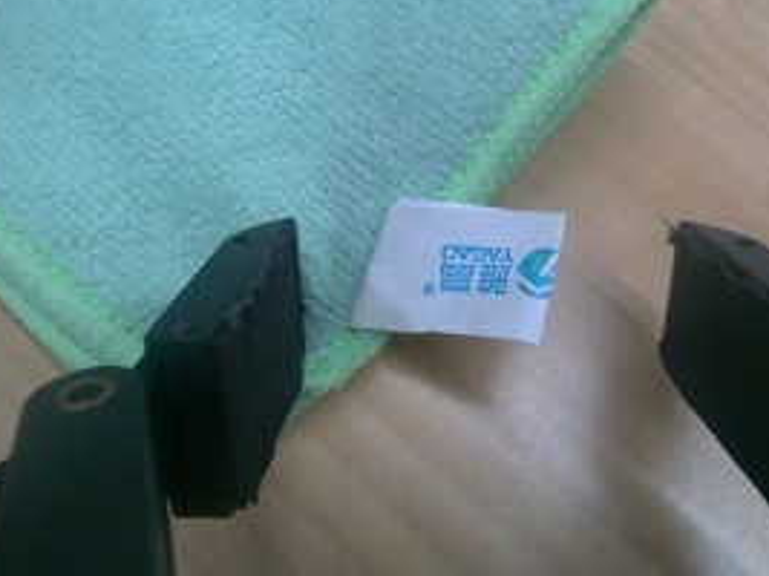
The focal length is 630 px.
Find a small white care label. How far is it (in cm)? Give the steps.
Pixel: (459, 280)
Edge pixels: (369, 262), (553, 280)
Apparent span = √((553 - 369)² + (280 - 262)²) = 185 px
Real span ≈ 2.7 cm
Distance = focal length · real span / apparent span = 630 · 2.7 / 185 = 9.2 cm
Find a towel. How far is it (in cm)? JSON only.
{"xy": [240, 56], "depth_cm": 10.9}
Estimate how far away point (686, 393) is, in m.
0.10
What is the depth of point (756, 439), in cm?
7.4
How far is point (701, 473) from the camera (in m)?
0.10
